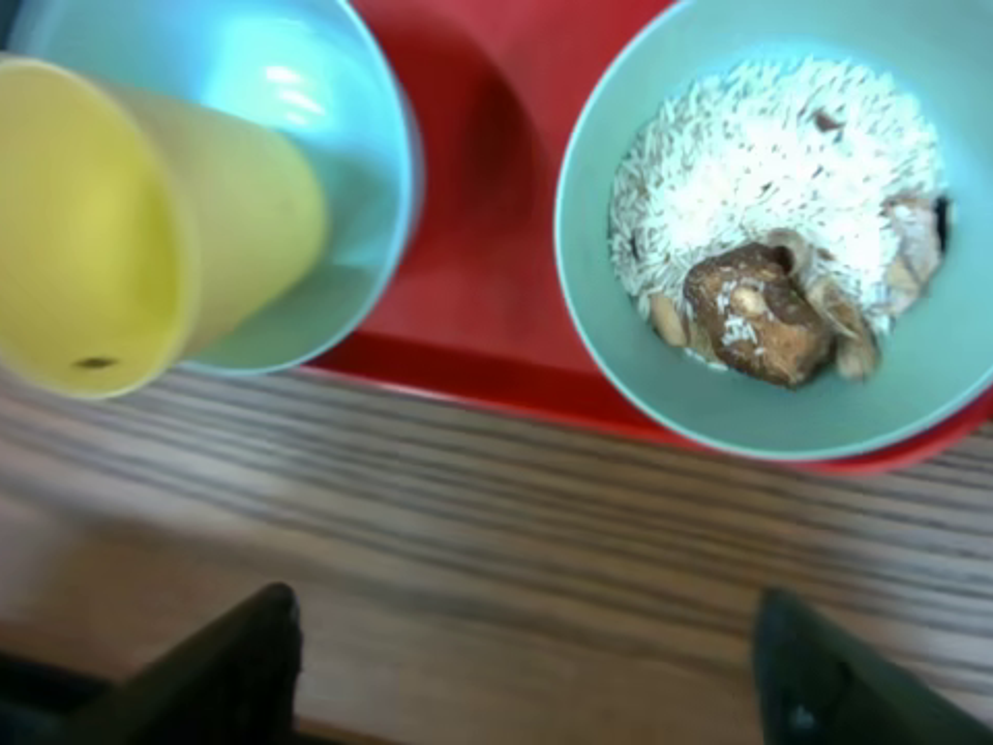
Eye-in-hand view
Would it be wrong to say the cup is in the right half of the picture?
yes

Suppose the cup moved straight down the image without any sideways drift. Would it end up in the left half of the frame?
yes

